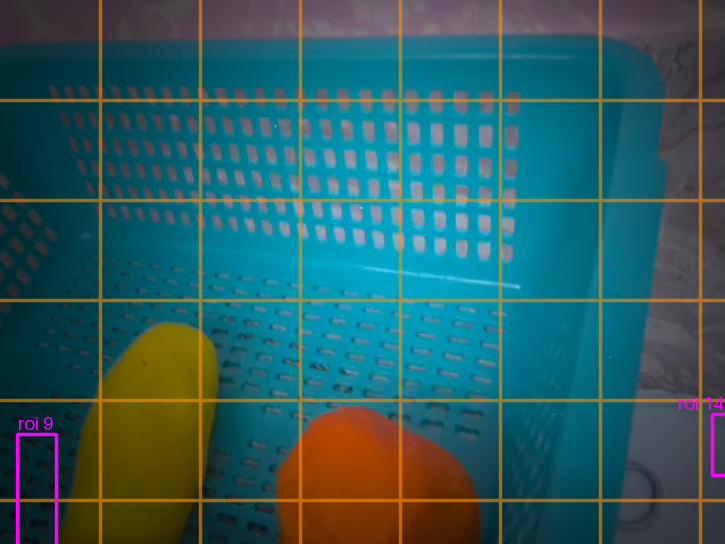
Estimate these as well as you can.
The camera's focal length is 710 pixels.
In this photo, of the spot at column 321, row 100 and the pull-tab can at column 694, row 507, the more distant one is the spot at column 321, row 100.
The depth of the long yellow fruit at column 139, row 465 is 27 cm.
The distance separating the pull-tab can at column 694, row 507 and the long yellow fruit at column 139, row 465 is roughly 19 cm.
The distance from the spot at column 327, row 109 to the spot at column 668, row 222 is 17 cm.
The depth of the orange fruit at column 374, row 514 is 22 cm.
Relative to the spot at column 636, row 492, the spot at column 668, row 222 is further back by 14 cm.
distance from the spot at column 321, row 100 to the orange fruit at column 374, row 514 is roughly 18 cm
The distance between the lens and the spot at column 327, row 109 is 33 cm.
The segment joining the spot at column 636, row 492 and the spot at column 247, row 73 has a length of 23 cm.
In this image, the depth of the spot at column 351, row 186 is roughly 36 cm.
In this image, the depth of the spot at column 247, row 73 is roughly 34 cm.
